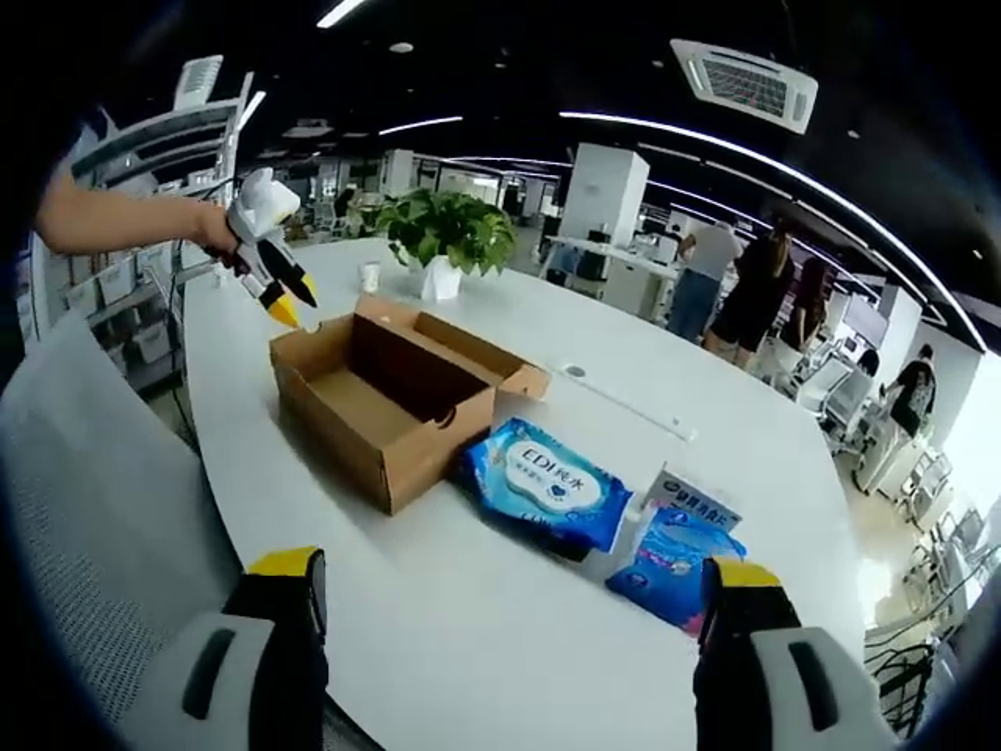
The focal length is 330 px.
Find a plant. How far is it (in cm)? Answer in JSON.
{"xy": [426, 222], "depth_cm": 66.6}
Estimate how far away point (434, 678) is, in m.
0.18
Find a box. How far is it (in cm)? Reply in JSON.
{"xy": [394, 387], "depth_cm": 45.6}
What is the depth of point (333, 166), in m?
4.43
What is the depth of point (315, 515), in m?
0.27
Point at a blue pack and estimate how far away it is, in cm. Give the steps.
Pixel: (523, 473)
Edges: (469, 449), (621, 514)
Apparent size = √((621 - 469)² + (514 - 449)²) = 165 px
Real size ≈ 16.8 cm
Distance from the camera = focal length · real size / apparent size = 330 · 16.8 / 165 = 33.6 cm
